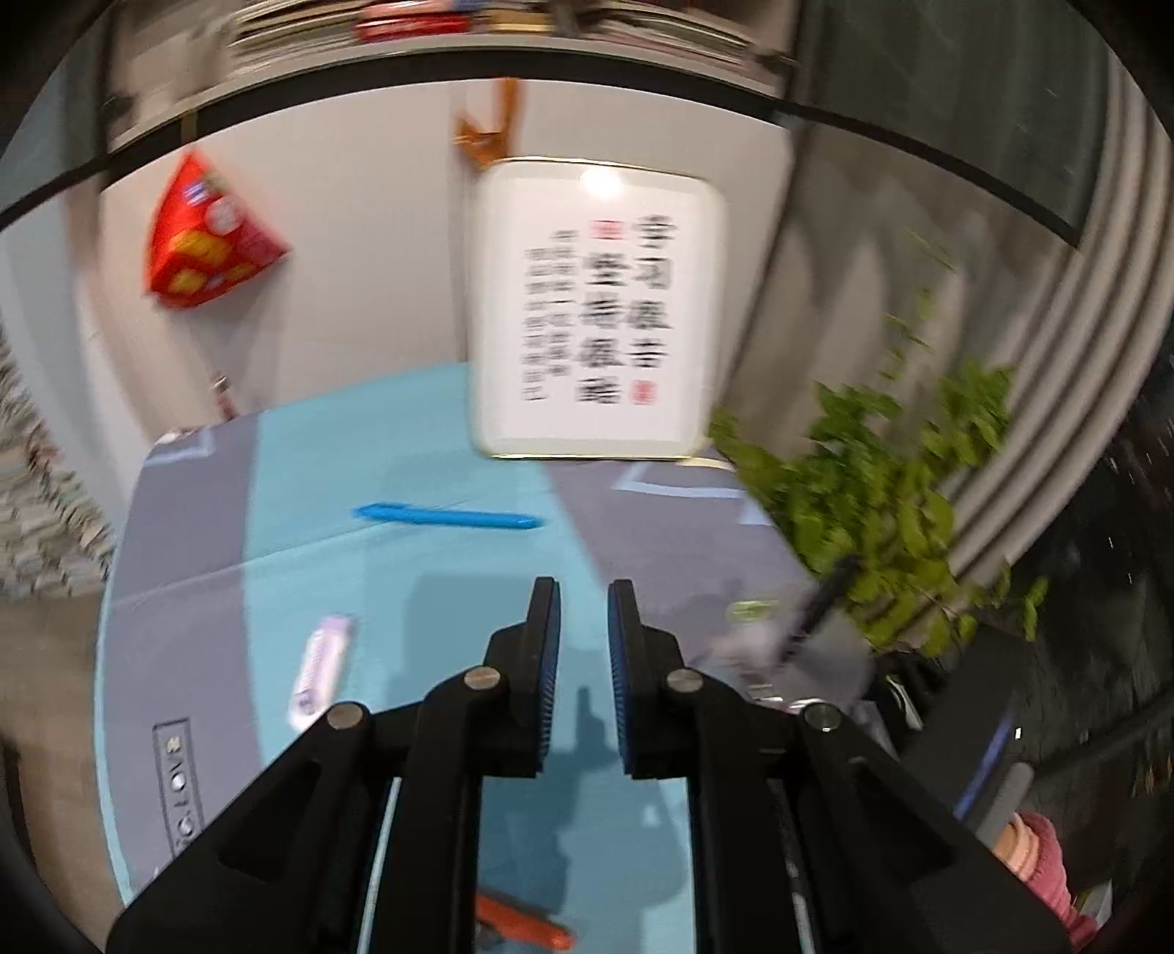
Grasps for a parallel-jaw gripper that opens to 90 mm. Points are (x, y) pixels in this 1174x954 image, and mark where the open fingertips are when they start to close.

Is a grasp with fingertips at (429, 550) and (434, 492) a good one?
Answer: Yes

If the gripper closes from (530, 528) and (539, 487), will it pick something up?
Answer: No

